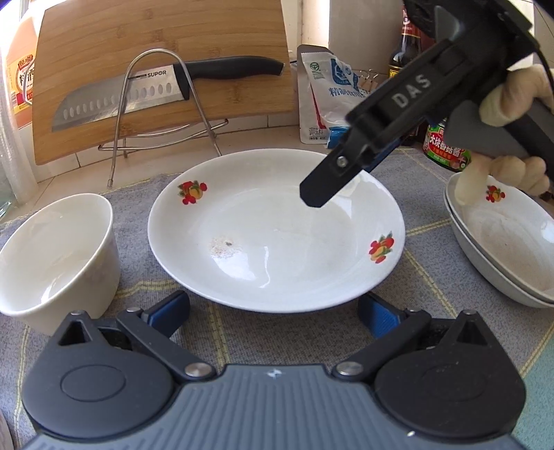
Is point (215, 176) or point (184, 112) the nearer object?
point (215, 176)

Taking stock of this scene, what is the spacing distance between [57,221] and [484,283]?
34.2 cm

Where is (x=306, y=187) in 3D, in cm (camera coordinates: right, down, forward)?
(1.9, -2.6, 14.9)

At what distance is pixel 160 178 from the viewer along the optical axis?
10.38 inches

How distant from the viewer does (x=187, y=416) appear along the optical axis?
43mm

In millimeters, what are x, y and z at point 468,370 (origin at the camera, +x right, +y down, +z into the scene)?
(53, 38, 47)

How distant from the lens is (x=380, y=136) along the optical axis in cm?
8.6

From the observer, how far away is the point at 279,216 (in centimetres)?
21.0

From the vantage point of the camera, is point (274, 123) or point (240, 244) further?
point (274, 123)

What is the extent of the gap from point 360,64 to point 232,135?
0.890 feet

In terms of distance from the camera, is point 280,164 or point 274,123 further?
point 274,123

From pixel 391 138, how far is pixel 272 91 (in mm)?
250

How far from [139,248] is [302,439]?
0.619 feet

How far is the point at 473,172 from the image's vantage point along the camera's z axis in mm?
131

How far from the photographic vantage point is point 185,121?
27.2 centimetres

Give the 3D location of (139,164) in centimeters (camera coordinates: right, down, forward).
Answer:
(-18.4, -9.1, 30.8)

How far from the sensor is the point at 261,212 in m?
0.21

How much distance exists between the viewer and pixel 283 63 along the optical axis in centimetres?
26.1

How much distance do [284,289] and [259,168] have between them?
0.428 feet

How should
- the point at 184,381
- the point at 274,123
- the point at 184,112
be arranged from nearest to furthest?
the point at 184,381 → the point at 184,112 → the point at 274,123

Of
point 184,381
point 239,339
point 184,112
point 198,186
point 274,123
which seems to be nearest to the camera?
point 184,381

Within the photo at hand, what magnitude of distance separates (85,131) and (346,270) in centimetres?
31.9

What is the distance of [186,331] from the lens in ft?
0.45
